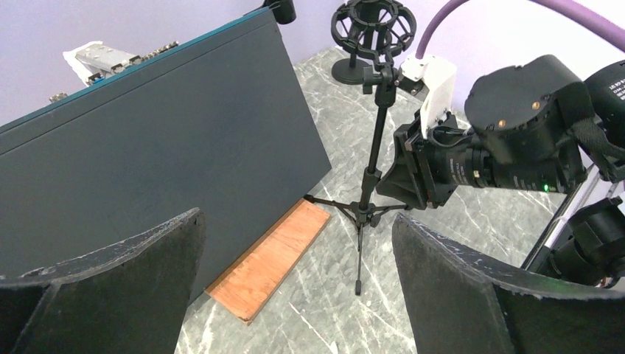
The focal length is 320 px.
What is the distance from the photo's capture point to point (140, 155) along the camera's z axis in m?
0.366

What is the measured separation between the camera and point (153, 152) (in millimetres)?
376

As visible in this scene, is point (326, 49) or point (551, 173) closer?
point (551, 173)

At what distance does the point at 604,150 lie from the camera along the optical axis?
23.3 cm

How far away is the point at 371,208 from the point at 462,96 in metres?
0.468

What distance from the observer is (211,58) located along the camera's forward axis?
1.335 ft

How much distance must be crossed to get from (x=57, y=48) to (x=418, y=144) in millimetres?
580

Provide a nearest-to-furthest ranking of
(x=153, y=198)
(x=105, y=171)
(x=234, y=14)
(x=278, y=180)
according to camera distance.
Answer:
1. (x=105, y=171)
2. (x=153, y=198)
3. (x=278, y=180)
4. (x=234, y=14)

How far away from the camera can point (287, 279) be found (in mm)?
494

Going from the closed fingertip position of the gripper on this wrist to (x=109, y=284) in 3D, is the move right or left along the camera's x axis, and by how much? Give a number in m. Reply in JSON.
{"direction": "left", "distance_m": 0.042}

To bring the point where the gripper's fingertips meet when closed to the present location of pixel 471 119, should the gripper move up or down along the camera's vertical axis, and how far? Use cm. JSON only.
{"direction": "up", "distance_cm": 6.2}

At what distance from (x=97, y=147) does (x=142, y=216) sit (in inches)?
3.66

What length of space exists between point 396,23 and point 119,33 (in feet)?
1.590

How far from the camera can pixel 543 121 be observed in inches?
8.36

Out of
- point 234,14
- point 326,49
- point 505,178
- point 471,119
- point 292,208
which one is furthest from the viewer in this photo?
point 326,49

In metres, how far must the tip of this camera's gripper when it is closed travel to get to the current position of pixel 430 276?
0.065

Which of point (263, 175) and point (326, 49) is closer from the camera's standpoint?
point (263, 175)

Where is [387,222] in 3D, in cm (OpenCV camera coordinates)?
(13.0, 7.5, 54.9)

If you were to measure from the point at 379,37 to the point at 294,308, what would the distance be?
0.378 meters

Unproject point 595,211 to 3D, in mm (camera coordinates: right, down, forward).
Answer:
(371, 42, 411)

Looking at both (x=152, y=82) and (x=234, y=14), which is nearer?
(x=152, y=82)

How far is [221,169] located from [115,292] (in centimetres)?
37.4

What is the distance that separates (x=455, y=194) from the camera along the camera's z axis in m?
0.601

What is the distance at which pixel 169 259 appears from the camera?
0.355 feet

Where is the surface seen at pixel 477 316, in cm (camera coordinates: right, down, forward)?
(4.0, 3.4, 7.7)

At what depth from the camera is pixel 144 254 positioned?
0.301ft

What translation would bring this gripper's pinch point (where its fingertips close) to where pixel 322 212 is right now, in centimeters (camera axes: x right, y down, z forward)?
(2.5, 4.1, 40.8)
